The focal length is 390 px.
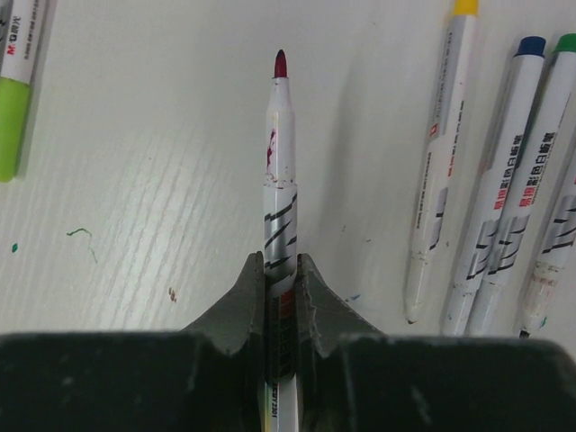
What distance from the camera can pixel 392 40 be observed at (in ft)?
0.513

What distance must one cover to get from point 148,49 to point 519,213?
0.164m

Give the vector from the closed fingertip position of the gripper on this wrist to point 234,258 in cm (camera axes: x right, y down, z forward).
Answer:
(-2.1, 0.1, 1.7)

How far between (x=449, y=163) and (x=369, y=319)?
0.237 ft

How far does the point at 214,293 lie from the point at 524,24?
0.549ft

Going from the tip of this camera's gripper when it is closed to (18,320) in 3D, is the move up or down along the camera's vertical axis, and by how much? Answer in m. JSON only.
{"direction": "down", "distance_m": 0.030}

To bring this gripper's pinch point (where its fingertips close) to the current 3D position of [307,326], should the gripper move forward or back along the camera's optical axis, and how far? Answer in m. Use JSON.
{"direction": "back", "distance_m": 0.068}

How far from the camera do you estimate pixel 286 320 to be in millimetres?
120

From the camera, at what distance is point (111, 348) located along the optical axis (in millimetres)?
34

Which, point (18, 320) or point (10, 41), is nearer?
point (10, 41)

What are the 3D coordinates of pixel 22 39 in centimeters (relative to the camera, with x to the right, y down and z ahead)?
(-10.5, -7.0, 15.3)

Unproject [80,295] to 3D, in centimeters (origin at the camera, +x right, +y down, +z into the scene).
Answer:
(-9.2, 3.5, 17.0)

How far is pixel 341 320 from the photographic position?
0.083 metres

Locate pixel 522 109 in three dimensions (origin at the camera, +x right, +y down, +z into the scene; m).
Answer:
(0.090, -0.041, 0.148)

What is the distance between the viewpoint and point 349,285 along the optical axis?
16.6 cm

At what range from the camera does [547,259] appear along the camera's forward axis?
155mm

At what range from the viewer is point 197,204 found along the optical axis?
165mm

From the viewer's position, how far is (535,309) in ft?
0.517

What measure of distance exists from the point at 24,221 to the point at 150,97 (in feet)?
0.256

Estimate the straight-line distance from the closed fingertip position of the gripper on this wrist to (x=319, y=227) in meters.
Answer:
0.024

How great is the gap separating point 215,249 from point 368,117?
85 millimetres

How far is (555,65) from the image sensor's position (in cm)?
14.7

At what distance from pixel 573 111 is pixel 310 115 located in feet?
0.344
